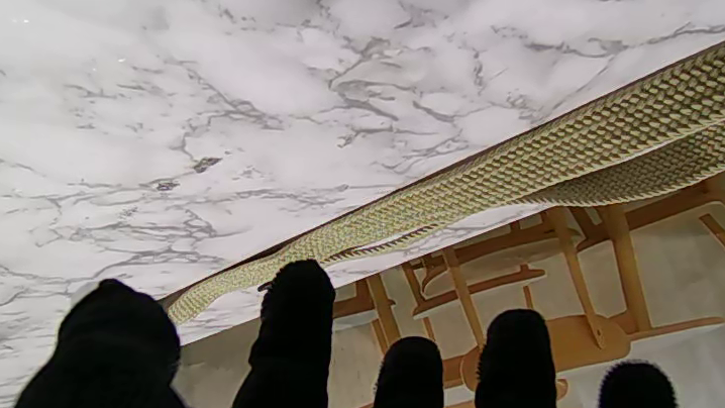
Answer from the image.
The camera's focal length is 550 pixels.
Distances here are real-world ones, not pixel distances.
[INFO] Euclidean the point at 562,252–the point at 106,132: 0.517 m.
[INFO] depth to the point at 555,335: 0.577 m.
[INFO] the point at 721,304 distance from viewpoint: 0.544 m.
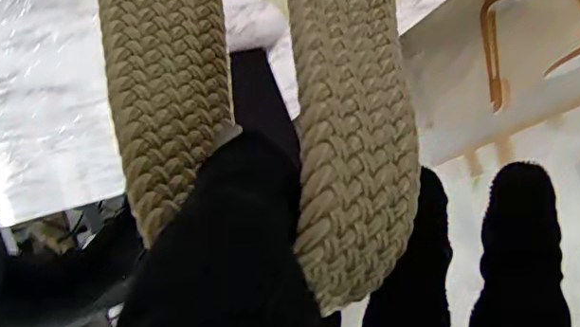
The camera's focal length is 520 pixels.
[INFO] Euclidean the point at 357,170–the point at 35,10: 0.358 m.
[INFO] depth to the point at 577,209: 0.625 m.
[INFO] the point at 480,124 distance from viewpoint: 0.736 m.
